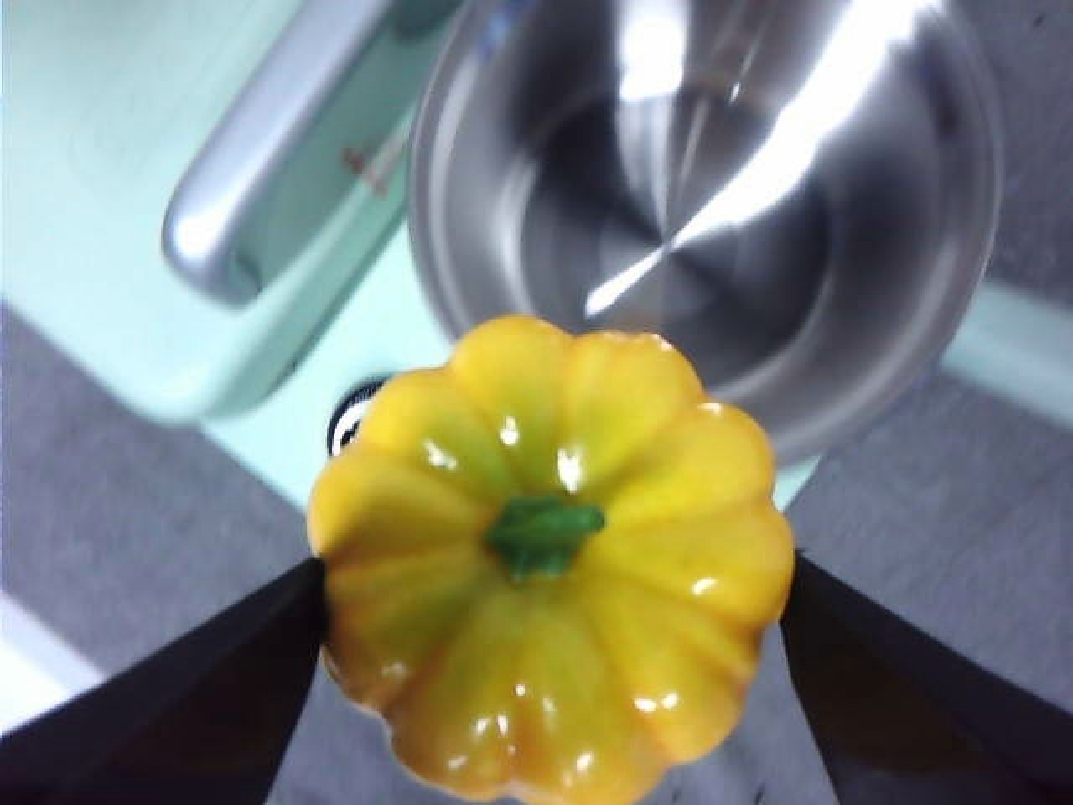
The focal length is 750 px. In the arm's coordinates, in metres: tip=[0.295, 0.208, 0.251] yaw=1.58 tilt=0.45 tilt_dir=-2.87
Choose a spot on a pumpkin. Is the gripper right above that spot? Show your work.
Pumpkin: at (549, 547)
Where the gripper would land: (556, 581)
Offset right in the picture ~ 0.001 m
Offset up in the picture ~ 0.009 m
Picture right, in the arm's axes = (cos(yaw), sin(yaw)) = (cos(1.58), sin(1.58)) = (-0.009, 1.000)
Picture up, in the arm's axes = (-sin(yaw), cos(yaw)) = (-1.000, -0.009)
Move = offset right * picture right + offset up * picture up = 0.001 * (-0.009, 1.000) + 0.009 * (-1.000, -0.009) = (-0.009, 0.001) m
Target = tip + move = (0.295, 0.208) + (-0.009, 0.001) = (0.286, 0.209) m
Length of the move = sqrt((-0.009)**2 + 0.001**2) = 0.009 m
Lined up (within 0.02 m)? 0.009 < 0.02, so yes
